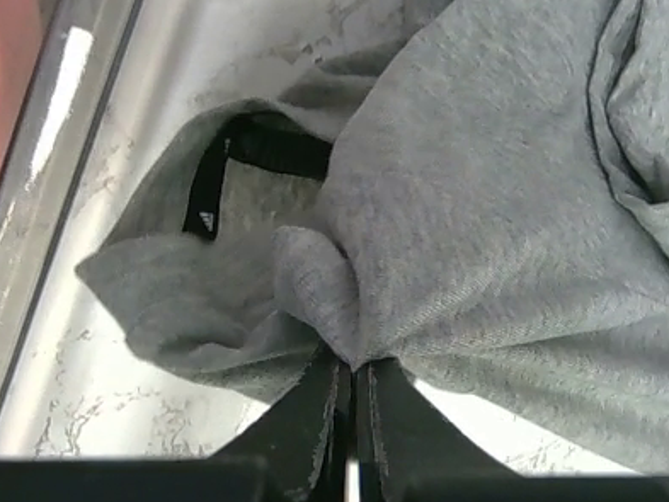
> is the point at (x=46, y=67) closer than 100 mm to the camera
No
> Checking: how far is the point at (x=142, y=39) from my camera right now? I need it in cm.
It's 21.3 cm away.
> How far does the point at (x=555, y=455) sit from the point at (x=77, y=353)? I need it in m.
Close to 0.212 m.
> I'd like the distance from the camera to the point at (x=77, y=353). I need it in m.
I'd estimate 0.236 m.
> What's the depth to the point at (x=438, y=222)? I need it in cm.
Somewhere near 17.8 cm.
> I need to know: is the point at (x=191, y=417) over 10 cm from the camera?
Yes
